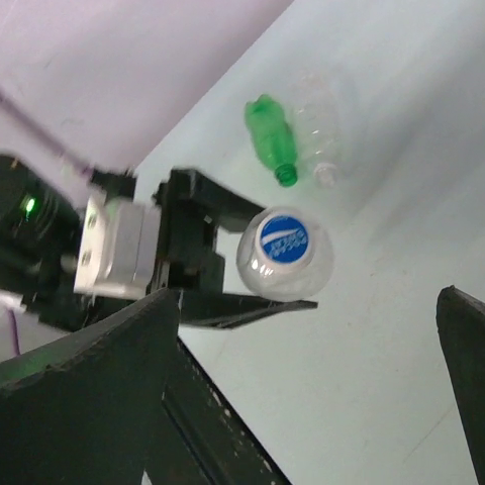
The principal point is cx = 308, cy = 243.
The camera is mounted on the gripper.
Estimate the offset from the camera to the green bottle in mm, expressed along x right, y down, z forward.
(-48, -145, 604)
